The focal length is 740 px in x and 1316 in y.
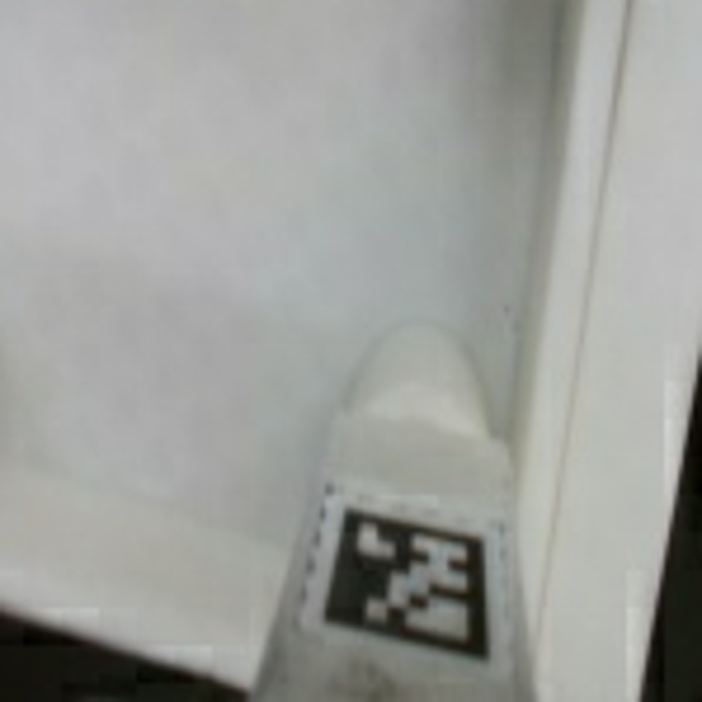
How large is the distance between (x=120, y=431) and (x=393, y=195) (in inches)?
2.72

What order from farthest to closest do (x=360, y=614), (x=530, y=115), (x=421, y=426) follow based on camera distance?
(x=530, y=115) → (x=421, y=426) → (x=360, y=614)

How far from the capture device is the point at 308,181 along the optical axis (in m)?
0.159

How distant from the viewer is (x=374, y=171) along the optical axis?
0.157 meters

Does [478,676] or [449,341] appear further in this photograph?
[449,341]

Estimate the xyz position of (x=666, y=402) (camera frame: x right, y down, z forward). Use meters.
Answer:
(0.057, 0.005, 0.130)

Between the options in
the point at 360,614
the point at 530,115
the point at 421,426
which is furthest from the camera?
the point at 530,115

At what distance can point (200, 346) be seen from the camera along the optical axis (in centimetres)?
16.7

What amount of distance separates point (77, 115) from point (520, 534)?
104 mm

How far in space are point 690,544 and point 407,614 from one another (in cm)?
10.0

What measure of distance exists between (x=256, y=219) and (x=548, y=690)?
81 mm

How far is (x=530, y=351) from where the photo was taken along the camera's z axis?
14.2cm

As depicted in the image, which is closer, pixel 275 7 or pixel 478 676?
pixel 478 676

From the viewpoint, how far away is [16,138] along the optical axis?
16.5 centimetres

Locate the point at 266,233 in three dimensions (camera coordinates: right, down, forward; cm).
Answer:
(-1.8, -1.4, 16.2)

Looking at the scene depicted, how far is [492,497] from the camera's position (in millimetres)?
116

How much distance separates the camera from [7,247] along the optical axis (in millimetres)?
169

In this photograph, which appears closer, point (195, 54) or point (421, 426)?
point (421, 426)

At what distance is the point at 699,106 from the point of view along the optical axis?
0.399ft

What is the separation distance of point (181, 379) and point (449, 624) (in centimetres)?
9.4

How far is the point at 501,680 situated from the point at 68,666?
13.3 centimetres

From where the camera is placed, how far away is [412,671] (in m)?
0.086

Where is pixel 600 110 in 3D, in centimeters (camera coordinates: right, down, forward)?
(4.2, -2.3, 12.4)
